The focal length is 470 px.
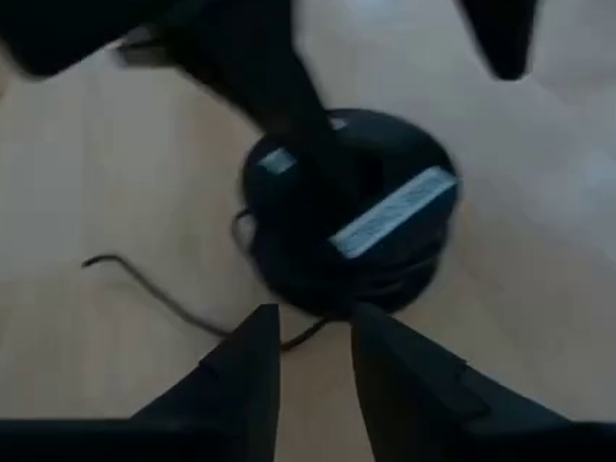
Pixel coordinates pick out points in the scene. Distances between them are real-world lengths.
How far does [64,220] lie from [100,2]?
0.429 feet

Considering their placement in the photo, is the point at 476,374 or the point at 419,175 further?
the point at 419,175

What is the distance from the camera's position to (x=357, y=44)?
10.27 inches

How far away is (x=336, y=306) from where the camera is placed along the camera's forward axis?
144 mm

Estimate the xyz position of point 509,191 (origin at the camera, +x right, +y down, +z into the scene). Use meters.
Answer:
(0.076, -0.015, 0.185)

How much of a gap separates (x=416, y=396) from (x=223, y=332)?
3.58 inches

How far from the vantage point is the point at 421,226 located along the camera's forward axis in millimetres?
139

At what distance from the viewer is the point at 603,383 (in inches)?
5.37

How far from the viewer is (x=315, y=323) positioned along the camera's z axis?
15.1 centimetres

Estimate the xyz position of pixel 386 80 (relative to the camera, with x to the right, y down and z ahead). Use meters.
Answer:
(0.038, -0.074, 0.238)

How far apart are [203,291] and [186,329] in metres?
0.015

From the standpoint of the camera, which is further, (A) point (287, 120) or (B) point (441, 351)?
(A) point (287, 120)

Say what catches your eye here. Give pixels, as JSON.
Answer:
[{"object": "thin black cord", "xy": [165, 301]}]

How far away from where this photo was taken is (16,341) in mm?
149

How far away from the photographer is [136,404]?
0.441ft

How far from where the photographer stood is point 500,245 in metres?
0.169

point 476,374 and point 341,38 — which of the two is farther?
point 341,38
